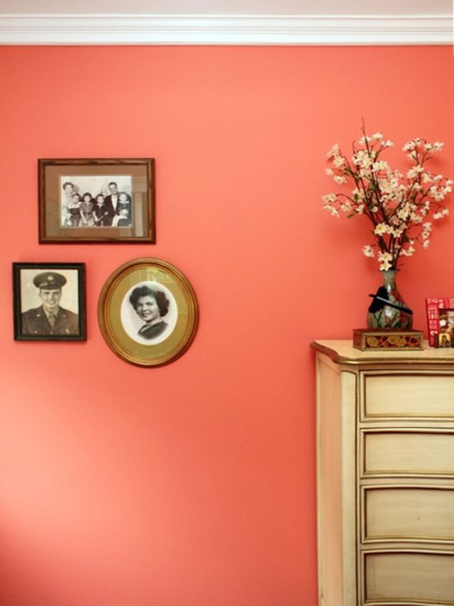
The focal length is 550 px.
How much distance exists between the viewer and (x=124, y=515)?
9.21 feet

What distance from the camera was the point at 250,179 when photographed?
2.79 meters

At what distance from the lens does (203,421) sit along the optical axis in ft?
9.21

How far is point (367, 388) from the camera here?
2.27 metres

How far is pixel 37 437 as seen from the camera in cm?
281

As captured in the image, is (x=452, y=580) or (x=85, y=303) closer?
(x=452, y=580)

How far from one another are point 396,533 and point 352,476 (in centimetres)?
31

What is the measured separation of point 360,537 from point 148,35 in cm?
253

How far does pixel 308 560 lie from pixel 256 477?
50cm

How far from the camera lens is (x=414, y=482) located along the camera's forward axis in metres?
2.26

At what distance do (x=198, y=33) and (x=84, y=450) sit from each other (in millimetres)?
2172

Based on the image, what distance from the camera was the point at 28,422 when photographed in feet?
9.21

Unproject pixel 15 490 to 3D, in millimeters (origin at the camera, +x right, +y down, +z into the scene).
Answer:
(-1077, 955, 2814)

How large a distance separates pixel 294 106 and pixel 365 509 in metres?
1.92

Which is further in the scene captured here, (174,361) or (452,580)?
(174,361)

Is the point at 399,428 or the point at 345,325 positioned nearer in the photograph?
the point at 399,428

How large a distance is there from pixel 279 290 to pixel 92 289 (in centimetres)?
96

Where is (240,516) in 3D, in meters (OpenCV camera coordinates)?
(0.07, 1.09, 2.81)

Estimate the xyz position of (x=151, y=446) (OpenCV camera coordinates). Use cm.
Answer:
(-38, 73, 281)

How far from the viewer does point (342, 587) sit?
7.43 ft

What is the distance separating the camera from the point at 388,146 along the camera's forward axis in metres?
2.71
